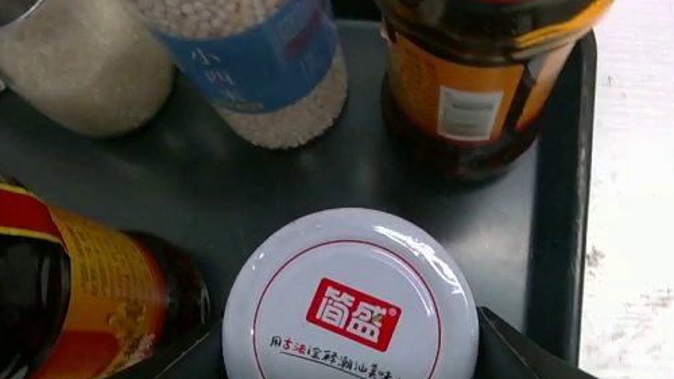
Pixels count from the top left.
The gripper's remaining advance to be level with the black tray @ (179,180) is 96 mm.
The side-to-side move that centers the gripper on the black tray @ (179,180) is 81 mm left.
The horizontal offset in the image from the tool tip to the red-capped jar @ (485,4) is 28 mm right.
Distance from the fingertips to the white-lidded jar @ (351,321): 31 mm.
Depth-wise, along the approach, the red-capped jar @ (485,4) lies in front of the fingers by 25 mm.
